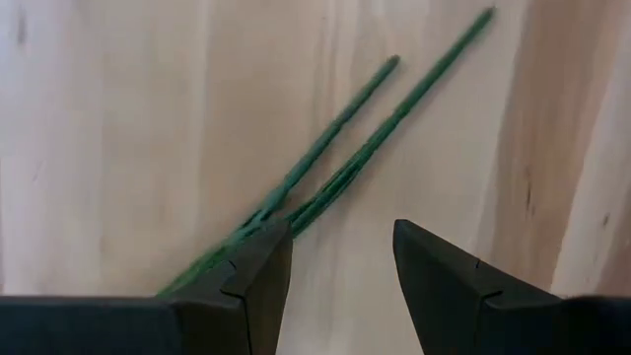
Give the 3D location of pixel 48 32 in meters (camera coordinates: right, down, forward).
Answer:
(-0.114, -0.063, 0.134)

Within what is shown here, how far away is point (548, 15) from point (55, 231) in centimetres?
24.8

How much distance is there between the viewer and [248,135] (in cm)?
14.5

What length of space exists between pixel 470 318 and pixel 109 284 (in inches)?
6.42

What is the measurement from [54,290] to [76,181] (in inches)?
2.22

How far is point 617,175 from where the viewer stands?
0.16m

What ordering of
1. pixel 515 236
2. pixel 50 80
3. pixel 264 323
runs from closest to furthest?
1. pixel 264 323
2. pixel 50 80
3. pixel 515 236

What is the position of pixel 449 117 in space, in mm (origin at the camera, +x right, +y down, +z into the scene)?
(61, -29, 148)

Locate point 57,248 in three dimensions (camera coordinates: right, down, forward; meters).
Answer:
(-0.124, 0.033, 0.151)

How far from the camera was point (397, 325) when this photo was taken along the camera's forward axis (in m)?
0.17

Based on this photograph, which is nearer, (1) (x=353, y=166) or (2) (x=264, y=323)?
(2) (x=264, y=323)

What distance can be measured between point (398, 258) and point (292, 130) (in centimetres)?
7.6

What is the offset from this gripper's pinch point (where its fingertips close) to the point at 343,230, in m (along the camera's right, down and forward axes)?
(0.002, 0.005, 0.046)

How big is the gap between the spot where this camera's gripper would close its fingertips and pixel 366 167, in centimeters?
4.9

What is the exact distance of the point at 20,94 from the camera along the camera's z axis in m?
0.14

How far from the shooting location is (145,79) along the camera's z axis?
0.14 meters

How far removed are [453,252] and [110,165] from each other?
147 mm

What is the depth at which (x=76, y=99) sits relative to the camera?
5.49 inches

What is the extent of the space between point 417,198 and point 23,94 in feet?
0.60

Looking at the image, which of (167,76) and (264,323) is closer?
(264,323)

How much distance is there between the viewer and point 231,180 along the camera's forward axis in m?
0.15

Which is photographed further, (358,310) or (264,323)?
(358,310)

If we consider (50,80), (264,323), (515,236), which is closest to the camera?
(264,323)

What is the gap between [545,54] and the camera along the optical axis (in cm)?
14.4

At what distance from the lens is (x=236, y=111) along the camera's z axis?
0.470 ft

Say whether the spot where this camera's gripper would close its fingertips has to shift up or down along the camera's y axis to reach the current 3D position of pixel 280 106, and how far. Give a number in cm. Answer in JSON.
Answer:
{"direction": "up", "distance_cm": 5.3}

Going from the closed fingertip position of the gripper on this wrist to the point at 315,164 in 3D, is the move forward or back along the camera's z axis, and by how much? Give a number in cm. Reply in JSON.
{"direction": "forward", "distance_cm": 3.9}
